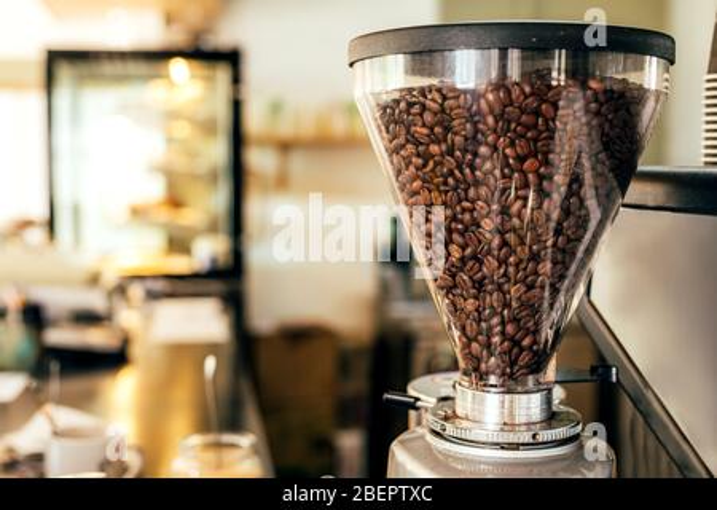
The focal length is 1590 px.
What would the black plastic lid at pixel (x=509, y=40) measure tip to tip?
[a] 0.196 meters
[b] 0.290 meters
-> [a] 0.196 meters
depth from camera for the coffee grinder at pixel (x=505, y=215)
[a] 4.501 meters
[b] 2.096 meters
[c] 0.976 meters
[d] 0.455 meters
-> [c] 0.976 meters
